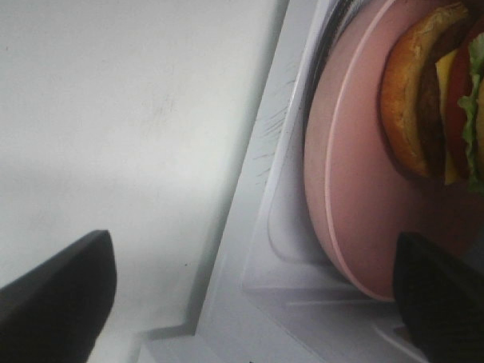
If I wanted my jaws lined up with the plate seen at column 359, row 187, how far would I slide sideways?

6.9 centimetres right

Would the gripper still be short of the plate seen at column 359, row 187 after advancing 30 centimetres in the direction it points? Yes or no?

no

